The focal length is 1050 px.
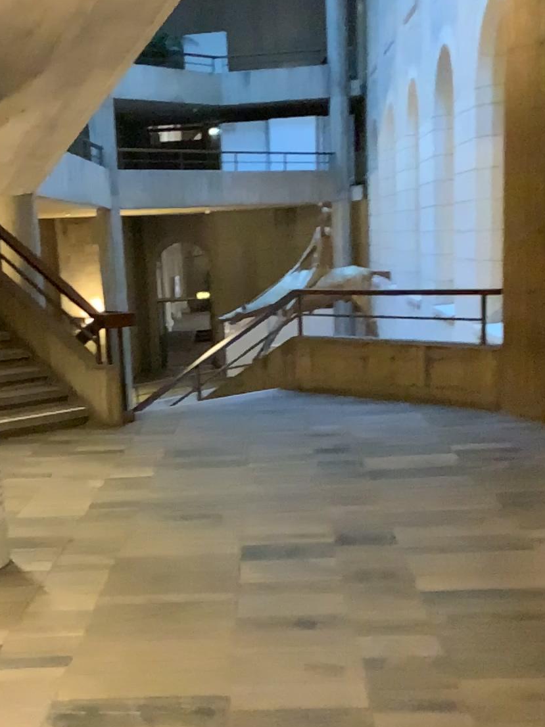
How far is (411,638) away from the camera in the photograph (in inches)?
150

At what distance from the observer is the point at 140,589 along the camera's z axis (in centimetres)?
443

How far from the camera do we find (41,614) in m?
4.19

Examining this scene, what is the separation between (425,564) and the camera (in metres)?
4.65

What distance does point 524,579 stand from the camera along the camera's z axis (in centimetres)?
442
